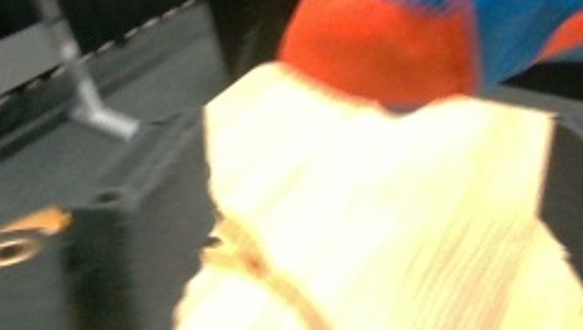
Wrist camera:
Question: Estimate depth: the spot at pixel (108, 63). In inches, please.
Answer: 91 inches

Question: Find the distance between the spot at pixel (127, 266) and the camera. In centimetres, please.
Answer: 7 centimetres

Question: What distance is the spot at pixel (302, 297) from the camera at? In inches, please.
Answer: 17 inches

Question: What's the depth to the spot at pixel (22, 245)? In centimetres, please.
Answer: 7 centimetres

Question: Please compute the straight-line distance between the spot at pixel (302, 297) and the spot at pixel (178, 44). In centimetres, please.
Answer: 210 centimetres

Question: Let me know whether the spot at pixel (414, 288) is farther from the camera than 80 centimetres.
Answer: No

